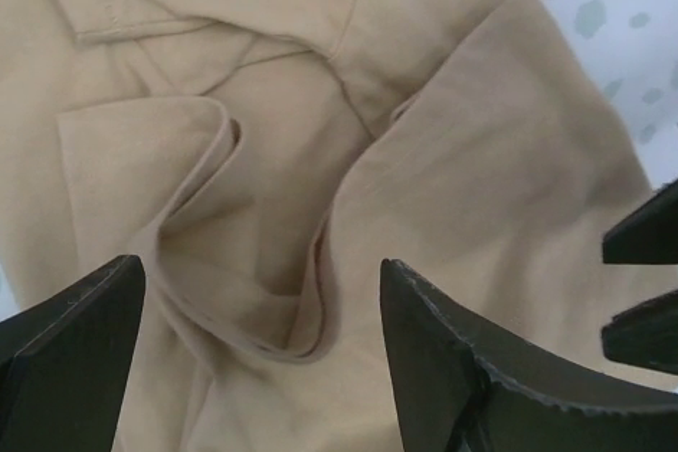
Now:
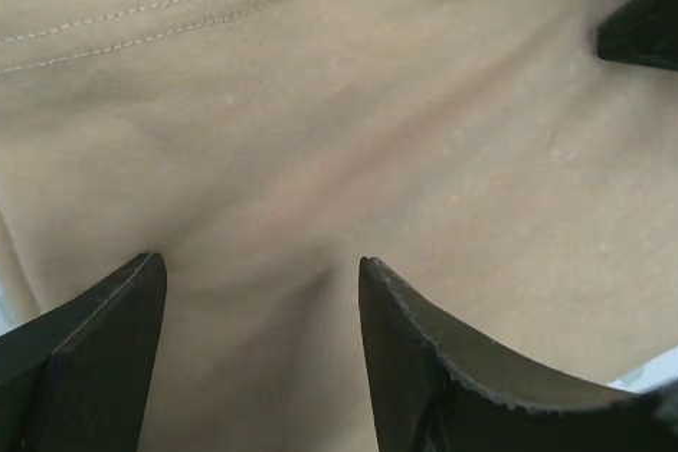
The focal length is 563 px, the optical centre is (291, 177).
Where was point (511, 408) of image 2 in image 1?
on the gripper
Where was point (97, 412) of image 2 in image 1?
on the gripper
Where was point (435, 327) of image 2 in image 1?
on the gripper
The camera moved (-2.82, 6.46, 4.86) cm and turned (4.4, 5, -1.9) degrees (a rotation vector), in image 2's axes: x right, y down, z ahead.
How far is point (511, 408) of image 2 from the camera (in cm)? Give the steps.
In image 1: it moves with the camera, so can't triangulate
Depth ≈ 5.3 cm
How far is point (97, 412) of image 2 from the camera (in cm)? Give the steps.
In image 1: it moves with the camera, so can't triangulate
Depth ≈ 9.5 cm
